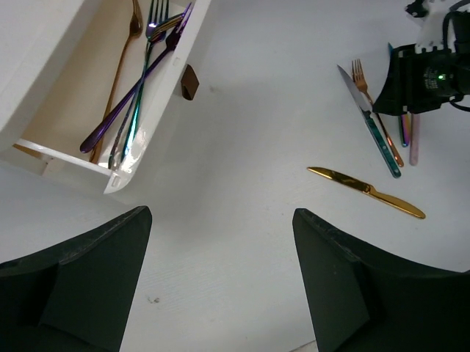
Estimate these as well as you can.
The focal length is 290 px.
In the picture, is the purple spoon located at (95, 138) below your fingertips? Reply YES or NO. NO
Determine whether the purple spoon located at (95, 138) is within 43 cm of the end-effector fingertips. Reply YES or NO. YES
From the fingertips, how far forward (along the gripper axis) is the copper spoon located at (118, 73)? 22.0 cm
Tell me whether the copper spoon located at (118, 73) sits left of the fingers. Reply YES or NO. YES
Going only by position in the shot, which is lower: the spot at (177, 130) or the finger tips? the finger tips
